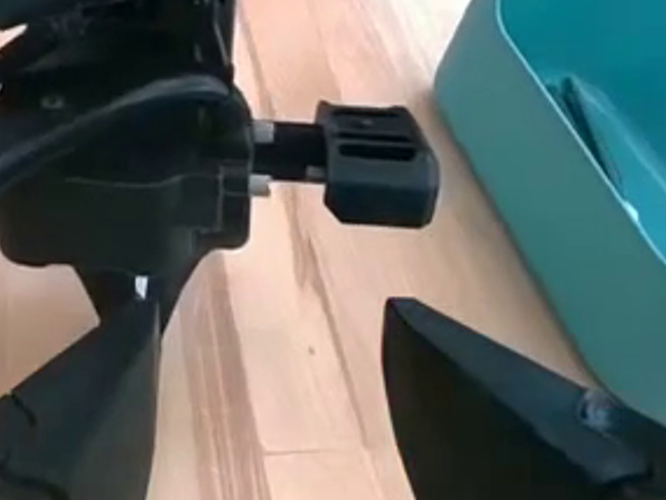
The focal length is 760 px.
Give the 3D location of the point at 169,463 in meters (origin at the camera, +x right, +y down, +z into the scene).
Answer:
(-0.057, 0.073, 0.259)

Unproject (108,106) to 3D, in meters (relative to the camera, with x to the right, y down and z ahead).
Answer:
(-0.049, -0.031, 0.158)

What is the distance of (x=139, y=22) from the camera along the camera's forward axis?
17.9 cm

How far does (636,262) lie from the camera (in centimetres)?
34.8

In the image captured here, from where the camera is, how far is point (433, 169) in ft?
0.689

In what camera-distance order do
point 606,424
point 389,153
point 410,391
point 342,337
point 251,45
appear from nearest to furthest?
1. point 606,424
2. point 410,391
3. point 389,153
4. point 342,337
5. point 251,45

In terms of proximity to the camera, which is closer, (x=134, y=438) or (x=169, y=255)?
(x=134, y=438)

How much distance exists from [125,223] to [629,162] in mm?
410

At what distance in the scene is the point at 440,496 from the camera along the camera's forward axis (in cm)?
9.2

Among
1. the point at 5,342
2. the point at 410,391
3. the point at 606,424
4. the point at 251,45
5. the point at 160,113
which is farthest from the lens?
the point at 251,45

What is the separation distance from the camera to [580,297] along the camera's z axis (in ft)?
1.238

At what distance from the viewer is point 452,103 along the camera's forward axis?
17.32 inches

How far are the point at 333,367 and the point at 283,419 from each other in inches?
1.33

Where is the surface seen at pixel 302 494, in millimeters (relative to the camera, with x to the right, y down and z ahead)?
(-12, 86, 275)

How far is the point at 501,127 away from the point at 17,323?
0.263m

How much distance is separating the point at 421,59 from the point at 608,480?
0.439 meters

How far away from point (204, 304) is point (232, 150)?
135 mm

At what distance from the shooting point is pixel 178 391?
10.84 inches

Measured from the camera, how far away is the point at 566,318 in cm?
38.5

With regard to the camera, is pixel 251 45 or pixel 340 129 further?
pixel 251 45

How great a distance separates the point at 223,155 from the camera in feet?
0.579

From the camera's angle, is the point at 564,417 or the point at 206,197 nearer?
the point at 564,417

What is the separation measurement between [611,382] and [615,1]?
0.804 ft
